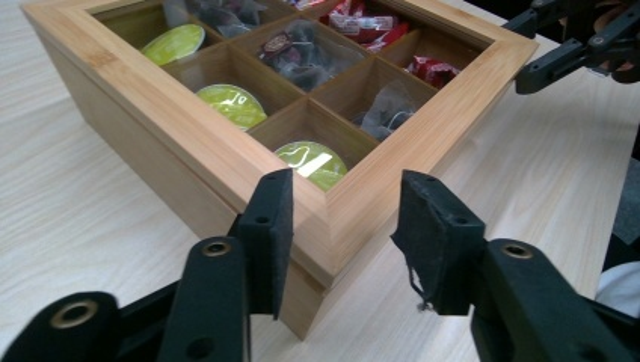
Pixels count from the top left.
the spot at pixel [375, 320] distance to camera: 7.4 inches
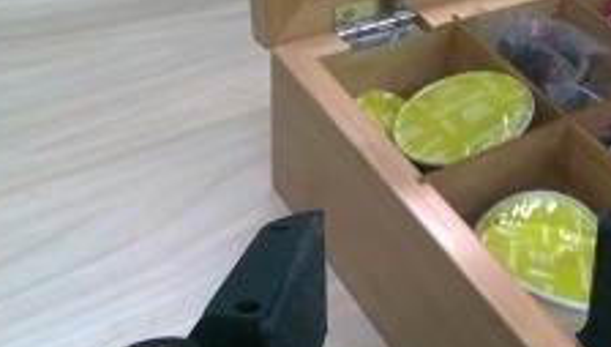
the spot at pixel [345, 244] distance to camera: 9.0 inches
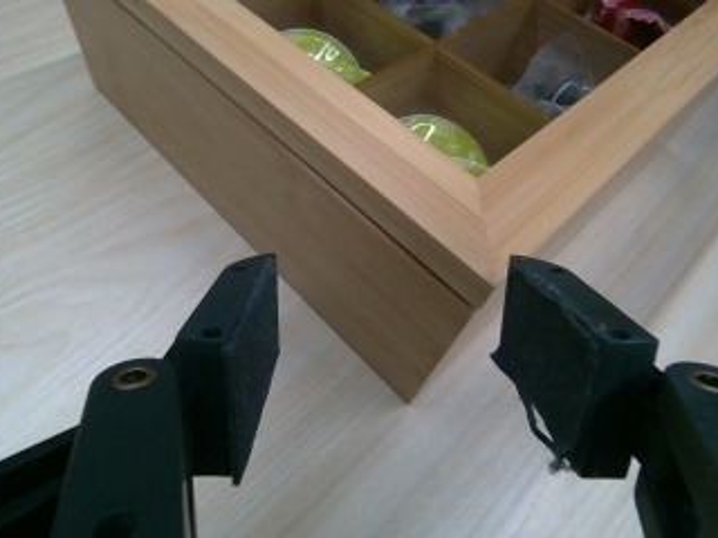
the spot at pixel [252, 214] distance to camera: 7.5 inches
